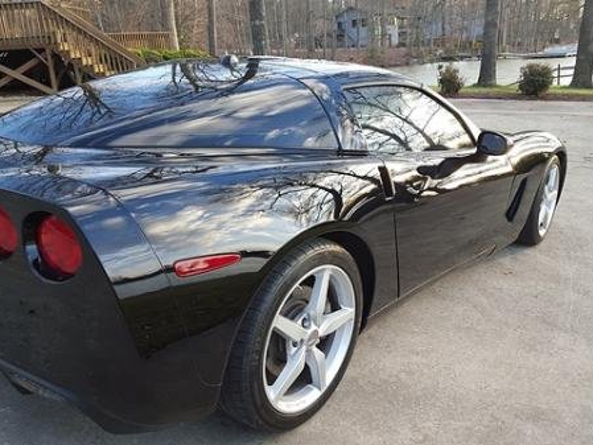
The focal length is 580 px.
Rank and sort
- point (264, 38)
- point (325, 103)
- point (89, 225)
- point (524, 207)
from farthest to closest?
point (264, 38)
point (524, 207)
point (325, 103)
point (89, 225)

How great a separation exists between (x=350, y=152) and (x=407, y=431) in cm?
122

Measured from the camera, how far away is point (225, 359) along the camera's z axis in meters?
1.93

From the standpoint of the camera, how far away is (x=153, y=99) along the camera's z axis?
2.49 m

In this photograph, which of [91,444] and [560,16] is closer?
[91,444]

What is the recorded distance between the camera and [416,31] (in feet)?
251

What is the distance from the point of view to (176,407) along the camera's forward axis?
185cm

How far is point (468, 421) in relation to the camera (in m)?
2.40

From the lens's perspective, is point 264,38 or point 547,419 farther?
point 264,38

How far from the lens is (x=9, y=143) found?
2321 mm

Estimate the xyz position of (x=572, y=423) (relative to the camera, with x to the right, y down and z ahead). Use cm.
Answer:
(114, 83, 240)

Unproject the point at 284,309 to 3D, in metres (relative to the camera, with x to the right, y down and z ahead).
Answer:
(-0.05, 0.34, 2.25)

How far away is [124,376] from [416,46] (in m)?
78.4

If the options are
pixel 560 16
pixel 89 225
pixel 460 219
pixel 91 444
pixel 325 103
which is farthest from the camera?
pixel 560 16

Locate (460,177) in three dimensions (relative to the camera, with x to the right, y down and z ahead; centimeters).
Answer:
(88, -24, 312)

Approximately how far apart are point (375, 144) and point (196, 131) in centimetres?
91

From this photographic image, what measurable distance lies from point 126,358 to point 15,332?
0.42 m

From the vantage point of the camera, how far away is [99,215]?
169cm

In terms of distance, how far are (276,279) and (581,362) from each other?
175 cm

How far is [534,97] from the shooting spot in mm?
16726

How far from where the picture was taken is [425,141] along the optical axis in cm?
314

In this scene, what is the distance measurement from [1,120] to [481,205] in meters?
2.55

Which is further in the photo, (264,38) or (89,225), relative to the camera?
(264,38)
